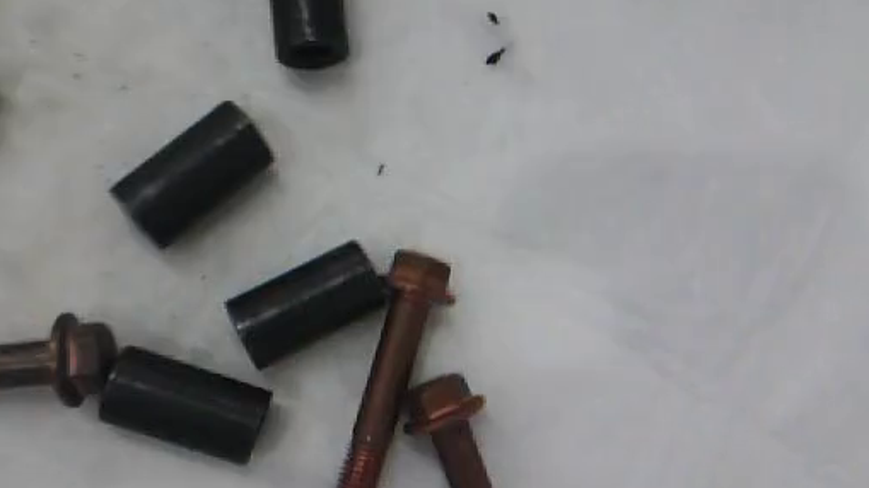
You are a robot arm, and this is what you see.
What's the real length of the sleeve, longest dimension, in inches? Leave out the unit.
Answer:
1.3
How much jaw opening does the sleeve require, in inches? Leave out the unit.
Answer:
0.7
